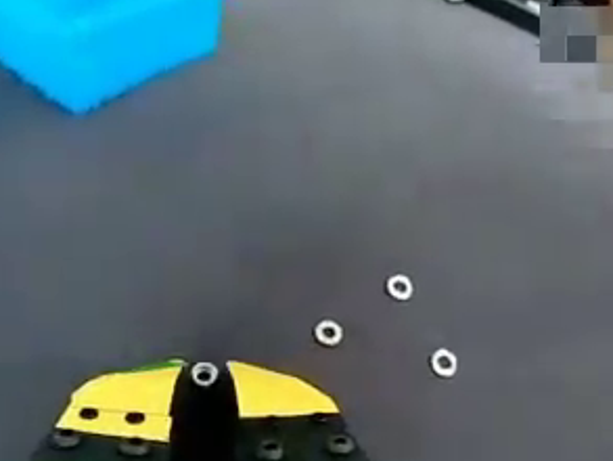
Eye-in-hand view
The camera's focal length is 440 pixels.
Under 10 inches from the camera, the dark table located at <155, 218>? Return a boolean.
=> true
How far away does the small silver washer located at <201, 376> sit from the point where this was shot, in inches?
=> around 4.8 inches
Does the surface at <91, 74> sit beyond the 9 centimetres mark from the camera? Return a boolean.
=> true
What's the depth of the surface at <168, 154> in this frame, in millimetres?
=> around 184 millimetres
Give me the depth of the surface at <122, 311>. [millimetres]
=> around 130 millimetres
